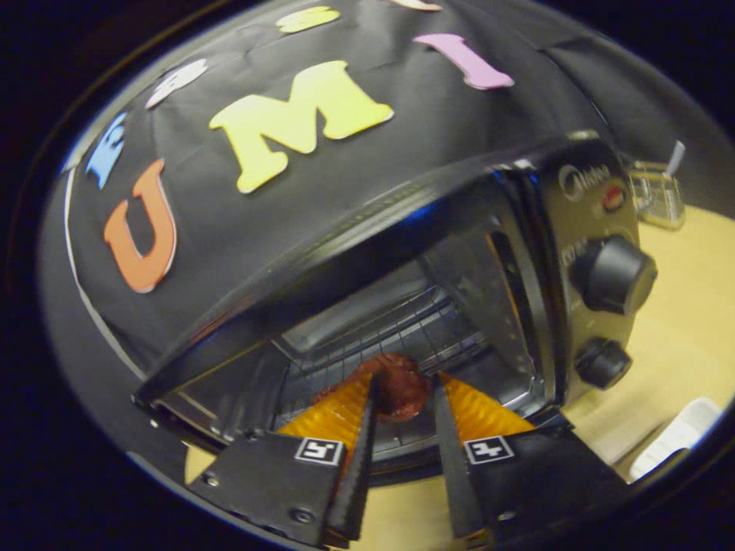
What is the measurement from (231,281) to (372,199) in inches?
13.43

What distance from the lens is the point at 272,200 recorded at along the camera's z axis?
0.441 metres

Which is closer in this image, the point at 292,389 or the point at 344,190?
the point at 292,389

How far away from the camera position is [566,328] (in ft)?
0.255

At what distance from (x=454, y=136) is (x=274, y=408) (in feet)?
2.006

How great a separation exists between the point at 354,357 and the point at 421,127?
0.503 m

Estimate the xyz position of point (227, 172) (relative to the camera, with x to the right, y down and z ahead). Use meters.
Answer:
(-0.306, -0.245, 0.418)

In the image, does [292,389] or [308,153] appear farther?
[308,153]

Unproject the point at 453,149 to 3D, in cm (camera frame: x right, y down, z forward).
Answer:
(17.3, -30.8, 43.9)

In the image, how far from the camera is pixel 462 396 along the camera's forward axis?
0.328 ft

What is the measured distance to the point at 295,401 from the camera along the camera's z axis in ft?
0.730

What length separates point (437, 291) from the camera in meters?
0.293

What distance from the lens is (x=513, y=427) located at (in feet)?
0.219

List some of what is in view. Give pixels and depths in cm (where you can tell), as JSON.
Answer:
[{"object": "food", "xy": [395, 390], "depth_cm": 12.4}, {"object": "oven", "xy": [445, 252]}]

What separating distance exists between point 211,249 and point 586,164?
563mm

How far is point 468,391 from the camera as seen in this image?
0.103 meters

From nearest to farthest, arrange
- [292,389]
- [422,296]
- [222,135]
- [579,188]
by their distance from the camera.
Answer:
[579,188], [292,389], [422,296], [222,135]

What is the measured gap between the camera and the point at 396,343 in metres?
0.252
